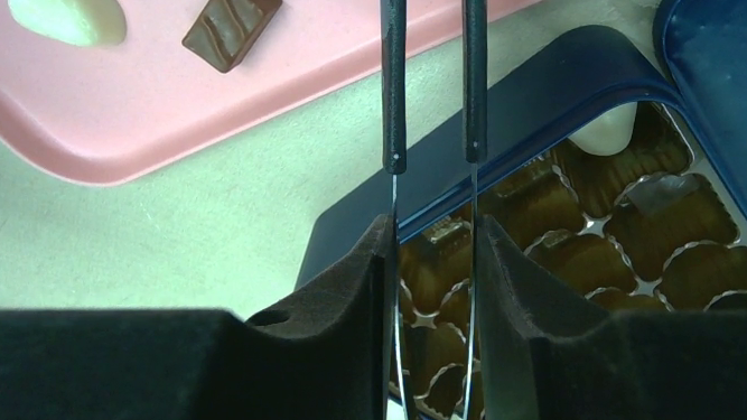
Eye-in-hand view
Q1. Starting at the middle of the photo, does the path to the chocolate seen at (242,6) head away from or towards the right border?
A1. Away from

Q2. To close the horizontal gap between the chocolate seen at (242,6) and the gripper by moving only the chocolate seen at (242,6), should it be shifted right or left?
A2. Right

